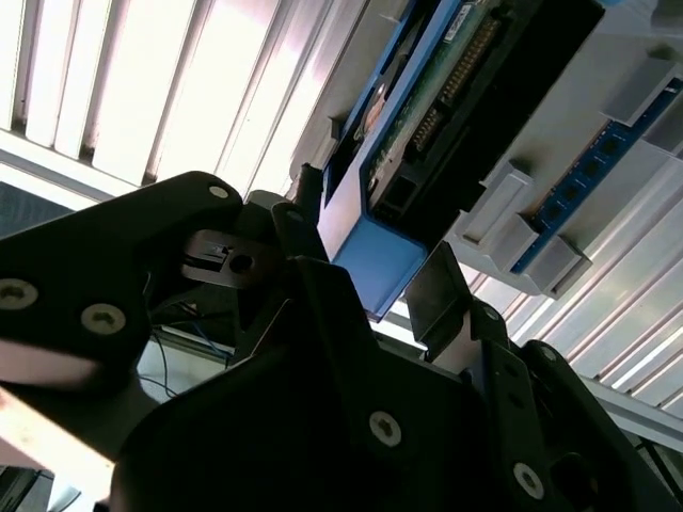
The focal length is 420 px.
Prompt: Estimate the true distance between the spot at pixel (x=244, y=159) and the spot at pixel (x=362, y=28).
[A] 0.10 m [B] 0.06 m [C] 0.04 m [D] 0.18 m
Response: A

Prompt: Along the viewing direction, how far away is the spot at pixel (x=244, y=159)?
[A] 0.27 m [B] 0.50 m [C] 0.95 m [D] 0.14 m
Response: A

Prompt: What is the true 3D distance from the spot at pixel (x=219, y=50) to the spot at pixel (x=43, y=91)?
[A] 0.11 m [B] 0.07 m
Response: A

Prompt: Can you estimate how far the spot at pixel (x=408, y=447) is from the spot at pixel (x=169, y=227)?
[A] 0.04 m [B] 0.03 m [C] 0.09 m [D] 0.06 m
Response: D

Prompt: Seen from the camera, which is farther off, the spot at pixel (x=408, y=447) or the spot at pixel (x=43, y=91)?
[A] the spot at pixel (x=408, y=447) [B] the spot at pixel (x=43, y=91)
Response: B

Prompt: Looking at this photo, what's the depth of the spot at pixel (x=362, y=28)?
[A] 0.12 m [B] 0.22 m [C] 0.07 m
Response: B

